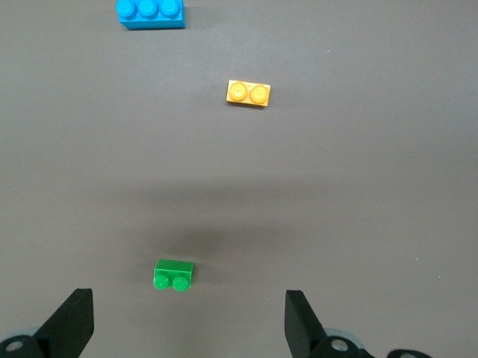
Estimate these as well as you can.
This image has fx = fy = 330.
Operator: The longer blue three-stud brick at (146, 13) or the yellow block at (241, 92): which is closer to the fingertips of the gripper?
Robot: yellow block
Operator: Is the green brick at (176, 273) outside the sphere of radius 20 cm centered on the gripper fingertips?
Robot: yes
